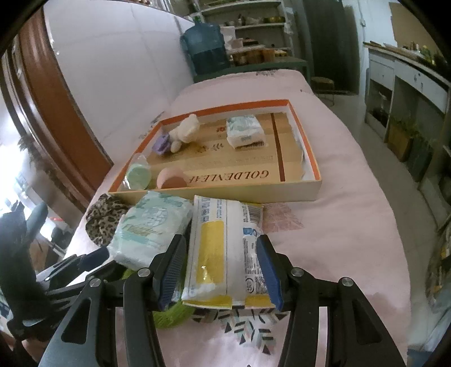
The span of the patterned tissue pack at (244, 132) from edge to edge is 5.6 centimetres.
Measured from the camera, the farther of the shallow cardboard box at (316, 181) and the pink rounded sponge at (171, 178) is the pink rounded sponge.
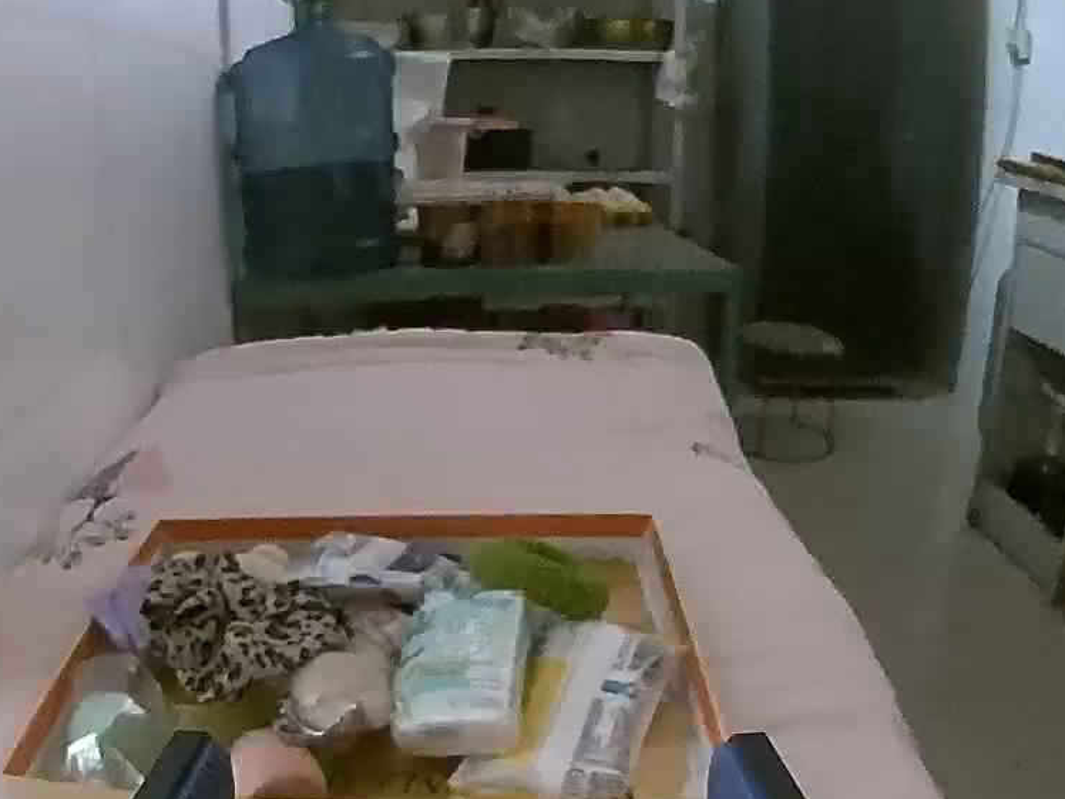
The span of the tissue pack at (464, 672) from edge to edge is 5.3 centimetres.
